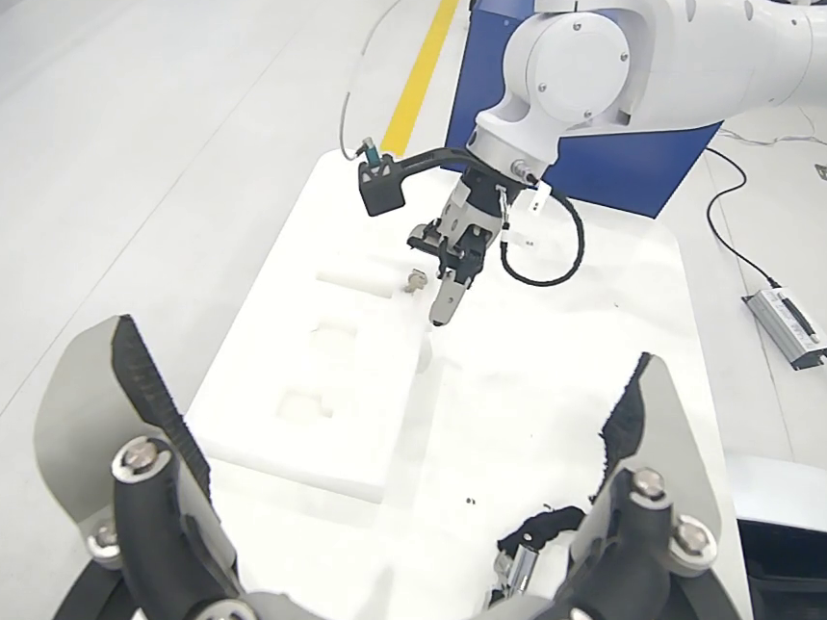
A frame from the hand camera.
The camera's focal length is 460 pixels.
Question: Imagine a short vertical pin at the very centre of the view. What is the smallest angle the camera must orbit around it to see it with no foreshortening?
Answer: ~51 deg

